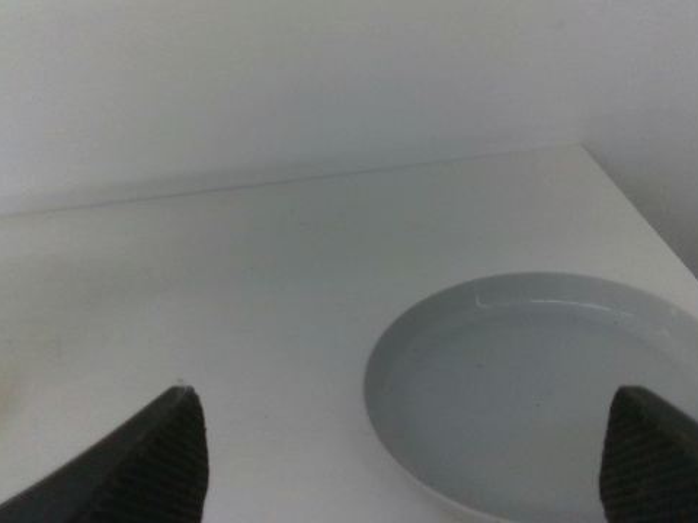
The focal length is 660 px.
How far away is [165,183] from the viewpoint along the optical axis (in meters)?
0.626

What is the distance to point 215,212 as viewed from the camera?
1.957 ft

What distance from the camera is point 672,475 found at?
0.306ft

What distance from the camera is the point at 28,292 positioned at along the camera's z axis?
0.511m

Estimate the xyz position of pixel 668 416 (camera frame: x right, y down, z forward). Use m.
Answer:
(0.049, 0.024, 0.101)

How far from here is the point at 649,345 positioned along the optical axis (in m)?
0.372

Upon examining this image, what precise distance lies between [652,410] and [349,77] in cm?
51.7

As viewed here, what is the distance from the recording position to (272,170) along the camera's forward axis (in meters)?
0.624

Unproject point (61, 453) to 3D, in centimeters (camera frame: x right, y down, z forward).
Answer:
(-15.3, 10.3, 35.5)

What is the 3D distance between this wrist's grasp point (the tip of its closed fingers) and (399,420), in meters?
0.233

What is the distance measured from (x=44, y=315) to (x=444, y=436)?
0.308m

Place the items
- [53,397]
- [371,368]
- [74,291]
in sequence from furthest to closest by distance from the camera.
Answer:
1. [74,291]
2. [53,397]
3. [371,368]

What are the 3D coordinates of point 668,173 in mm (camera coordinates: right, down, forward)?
(313, -86, 643)

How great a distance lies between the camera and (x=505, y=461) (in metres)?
0.315

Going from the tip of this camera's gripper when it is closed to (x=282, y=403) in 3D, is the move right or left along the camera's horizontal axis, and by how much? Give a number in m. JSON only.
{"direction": "left", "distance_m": 0.046}

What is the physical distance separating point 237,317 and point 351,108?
0.803ft

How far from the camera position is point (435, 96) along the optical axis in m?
0.595

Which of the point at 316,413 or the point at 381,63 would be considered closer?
the point at 316,413

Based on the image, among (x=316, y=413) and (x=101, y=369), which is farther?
(x=101, y=369)

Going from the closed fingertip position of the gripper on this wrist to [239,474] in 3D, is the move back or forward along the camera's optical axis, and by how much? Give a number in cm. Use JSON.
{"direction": "forward", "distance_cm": 21.0}

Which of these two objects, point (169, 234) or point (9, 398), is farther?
point (169, 234)

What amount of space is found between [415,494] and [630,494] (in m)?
0.212

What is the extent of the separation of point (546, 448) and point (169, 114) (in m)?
0.436

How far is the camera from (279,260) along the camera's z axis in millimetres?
509

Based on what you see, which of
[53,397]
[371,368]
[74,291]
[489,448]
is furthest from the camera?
[74,291]

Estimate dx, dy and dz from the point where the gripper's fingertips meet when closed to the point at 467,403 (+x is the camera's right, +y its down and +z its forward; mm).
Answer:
(54, 43, 233)

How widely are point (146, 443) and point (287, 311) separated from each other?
0.354m
